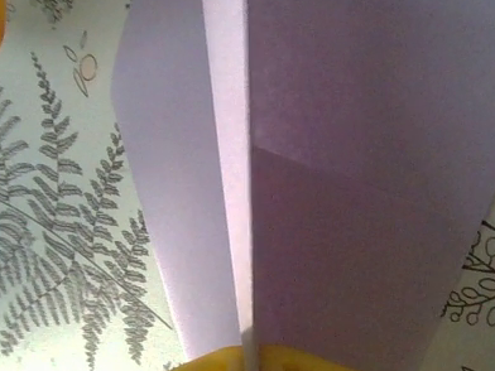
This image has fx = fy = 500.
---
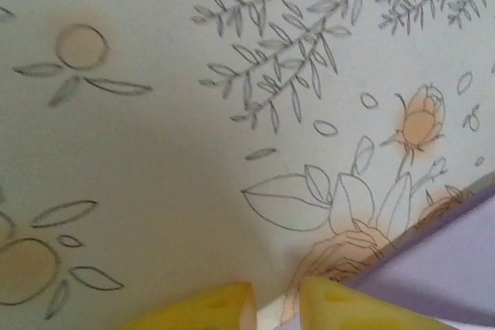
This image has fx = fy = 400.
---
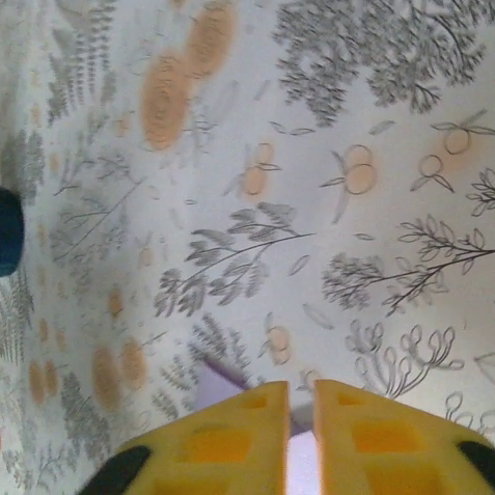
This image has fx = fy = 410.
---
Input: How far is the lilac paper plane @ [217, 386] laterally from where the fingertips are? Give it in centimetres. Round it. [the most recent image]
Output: Left: 4 centimeters.
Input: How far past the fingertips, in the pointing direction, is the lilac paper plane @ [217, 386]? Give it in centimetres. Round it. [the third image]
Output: 6 centimeters.
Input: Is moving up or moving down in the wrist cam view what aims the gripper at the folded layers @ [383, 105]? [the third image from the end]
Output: Up.
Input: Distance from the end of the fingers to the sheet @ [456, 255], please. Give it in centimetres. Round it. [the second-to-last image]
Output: 7 centimeters.
